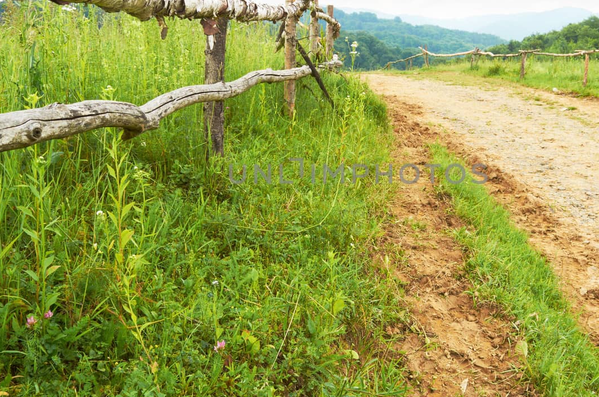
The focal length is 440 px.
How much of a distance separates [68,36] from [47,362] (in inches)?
118

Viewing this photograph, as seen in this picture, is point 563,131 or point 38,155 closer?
point 38,155

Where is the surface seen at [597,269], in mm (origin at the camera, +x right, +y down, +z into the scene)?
(2803, 675, 3906)

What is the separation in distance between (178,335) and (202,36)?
512cm

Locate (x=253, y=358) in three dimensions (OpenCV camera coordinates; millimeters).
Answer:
(-212, 781, 2284)

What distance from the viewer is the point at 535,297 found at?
3.43 m

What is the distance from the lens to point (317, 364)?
2.38m

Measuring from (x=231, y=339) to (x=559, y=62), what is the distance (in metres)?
16.9

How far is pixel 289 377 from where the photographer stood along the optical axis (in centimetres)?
228

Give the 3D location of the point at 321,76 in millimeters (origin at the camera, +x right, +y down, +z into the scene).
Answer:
(392, -2080, 7423)

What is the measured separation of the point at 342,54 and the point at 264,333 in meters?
7.55

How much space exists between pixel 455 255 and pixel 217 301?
87.0 inches

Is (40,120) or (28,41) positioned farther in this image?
(28,41)

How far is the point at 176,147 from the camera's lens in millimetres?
3695

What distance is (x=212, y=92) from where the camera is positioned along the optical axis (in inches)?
143

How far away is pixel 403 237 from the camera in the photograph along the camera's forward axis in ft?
12.8

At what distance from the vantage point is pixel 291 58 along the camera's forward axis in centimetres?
581

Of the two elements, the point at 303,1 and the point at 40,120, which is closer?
the point at 40,120

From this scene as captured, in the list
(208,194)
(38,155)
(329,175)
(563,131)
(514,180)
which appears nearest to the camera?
(38,155)

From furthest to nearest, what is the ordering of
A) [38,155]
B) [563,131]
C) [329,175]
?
[563,131] > [329,175] > [38,155]

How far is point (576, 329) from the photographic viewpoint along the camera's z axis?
3117 millimetres

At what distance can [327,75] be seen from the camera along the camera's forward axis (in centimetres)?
745

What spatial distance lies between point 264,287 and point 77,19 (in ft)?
10.7
